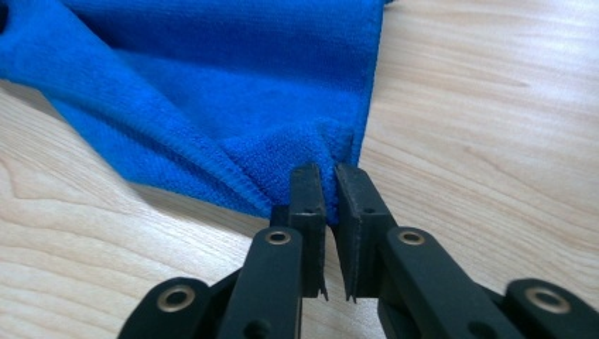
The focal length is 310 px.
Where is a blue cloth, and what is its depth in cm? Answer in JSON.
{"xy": [211, 89], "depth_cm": 17.7}
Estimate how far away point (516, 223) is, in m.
0.127
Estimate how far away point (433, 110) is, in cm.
16.2
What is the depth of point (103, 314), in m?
0.116
